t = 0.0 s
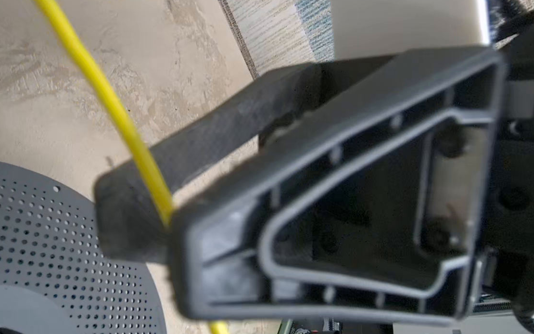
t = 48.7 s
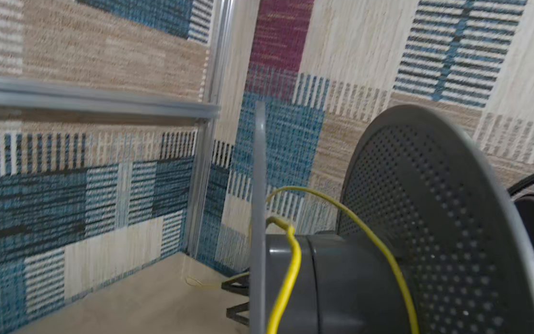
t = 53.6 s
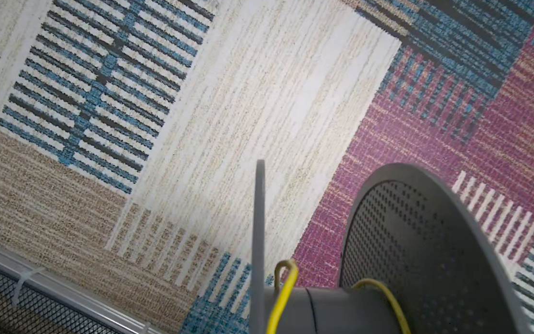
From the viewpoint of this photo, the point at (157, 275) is 37.5 centimeters away.
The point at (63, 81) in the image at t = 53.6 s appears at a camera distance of 36.6 centimeters.
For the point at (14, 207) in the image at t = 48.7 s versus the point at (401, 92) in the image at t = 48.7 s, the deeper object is the point at (401, 92) in the image at t = 48.7 s.
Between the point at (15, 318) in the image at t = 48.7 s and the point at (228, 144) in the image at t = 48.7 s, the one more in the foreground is the point at (15, 318) in the image at t = 48.7 s.
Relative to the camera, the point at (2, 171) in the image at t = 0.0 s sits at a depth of 15.8 centimeters.
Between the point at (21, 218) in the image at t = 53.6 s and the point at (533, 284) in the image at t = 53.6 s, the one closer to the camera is the point at (21, 218) in the image at t = 53.6 s.
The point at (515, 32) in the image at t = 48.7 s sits 56.0 centimeters from the camera.
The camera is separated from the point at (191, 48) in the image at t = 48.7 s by 75.9 centimeters.
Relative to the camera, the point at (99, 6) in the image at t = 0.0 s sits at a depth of 33.7 centimeters.
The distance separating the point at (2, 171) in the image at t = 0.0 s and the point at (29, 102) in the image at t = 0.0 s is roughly 11.1 centimeters.
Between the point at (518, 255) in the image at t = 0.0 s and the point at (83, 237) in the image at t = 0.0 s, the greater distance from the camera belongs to the point at (83, 237) in the image at t = 0.0 s.
